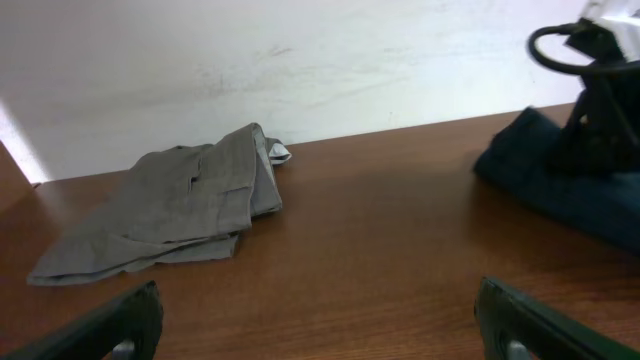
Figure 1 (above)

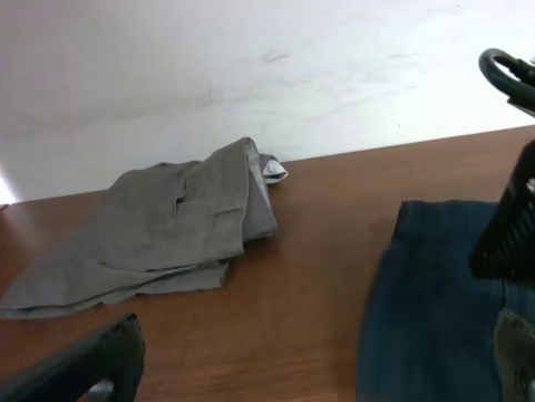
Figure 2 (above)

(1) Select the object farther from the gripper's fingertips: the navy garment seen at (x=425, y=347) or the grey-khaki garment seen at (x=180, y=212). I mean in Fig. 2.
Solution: The grey-khaki garment
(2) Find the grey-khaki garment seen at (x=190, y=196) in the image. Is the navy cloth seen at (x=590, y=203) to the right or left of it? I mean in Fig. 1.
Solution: Right
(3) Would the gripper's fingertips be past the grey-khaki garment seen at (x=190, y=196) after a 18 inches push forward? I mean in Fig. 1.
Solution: Yes
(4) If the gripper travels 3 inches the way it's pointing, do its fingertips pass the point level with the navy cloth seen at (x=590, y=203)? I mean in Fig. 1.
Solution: No
